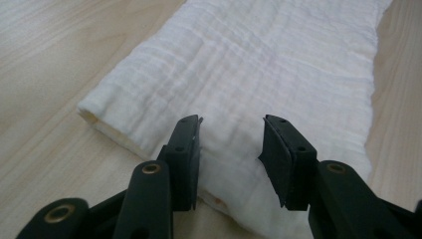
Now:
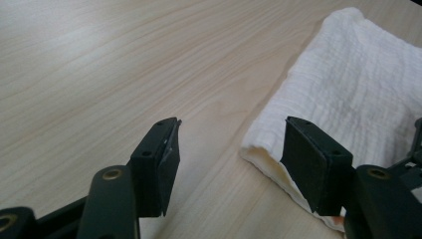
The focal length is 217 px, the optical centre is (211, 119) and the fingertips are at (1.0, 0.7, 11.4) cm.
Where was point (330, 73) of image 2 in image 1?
[235, 0]
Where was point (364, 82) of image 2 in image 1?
[287, 10]
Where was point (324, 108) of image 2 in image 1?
[218, 43]
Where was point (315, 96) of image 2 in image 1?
[202, 28]
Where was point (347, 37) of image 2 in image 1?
out of view
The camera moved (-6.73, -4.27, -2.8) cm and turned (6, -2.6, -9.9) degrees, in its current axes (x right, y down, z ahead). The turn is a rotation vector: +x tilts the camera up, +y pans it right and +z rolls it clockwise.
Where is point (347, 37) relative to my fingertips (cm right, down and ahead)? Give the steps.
In image 1: out of view, so can't triangulate
Depth ≈ 26.1 cm
Right of the camera ≈ 16.6 cm
Down from the camera ≈ -10.0 cm
From the fingertips = (right, down, depth) - fingertips = (16.6, -10.0, 26.1) - (1.0, 0.7, 11.4) = (15.6, -10.7, 14.7) cm
Is that point where the fingertips would close? no
